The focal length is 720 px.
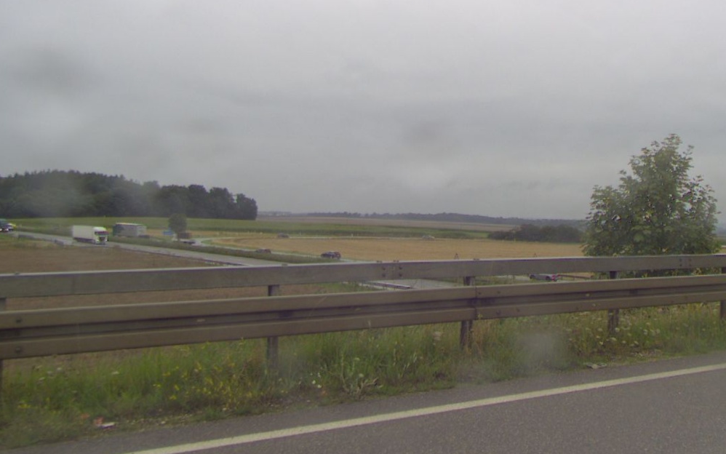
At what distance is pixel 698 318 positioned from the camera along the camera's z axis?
28.2 ft

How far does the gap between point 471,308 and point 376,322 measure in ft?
3.24

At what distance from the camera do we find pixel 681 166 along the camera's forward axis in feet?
51.3

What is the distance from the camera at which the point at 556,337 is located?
23.5 ft

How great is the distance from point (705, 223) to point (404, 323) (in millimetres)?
10858

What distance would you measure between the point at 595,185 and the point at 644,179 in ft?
3.82

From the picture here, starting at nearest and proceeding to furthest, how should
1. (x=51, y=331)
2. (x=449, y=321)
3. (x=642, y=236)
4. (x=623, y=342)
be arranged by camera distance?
(x=449, y=321) < (x=623, y=342) < (x=642, y=236) < (x=51, y=331)

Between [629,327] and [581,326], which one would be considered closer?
[581,326]

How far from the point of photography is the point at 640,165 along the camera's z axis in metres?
16.2

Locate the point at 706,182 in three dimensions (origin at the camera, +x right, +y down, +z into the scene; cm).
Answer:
(792, -99, 1598)

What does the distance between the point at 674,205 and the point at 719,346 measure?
8272 mm

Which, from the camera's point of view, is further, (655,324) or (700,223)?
(700,223)

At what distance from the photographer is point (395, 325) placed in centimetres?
693

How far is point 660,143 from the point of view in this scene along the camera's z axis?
15669mm

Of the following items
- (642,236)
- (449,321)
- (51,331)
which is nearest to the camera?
(449,321)

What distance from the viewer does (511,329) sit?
24.0 ft

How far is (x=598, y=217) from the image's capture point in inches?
628

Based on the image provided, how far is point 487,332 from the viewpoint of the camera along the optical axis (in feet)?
23.4

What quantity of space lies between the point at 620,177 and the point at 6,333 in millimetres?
47929

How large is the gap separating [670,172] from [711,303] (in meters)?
6.31

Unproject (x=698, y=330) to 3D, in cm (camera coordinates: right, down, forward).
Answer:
(394, 116, 819)

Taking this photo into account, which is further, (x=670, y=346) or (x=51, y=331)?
(x=51, y=331)

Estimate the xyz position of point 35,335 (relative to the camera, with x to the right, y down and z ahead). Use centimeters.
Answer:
(-2300, 729, 5246)
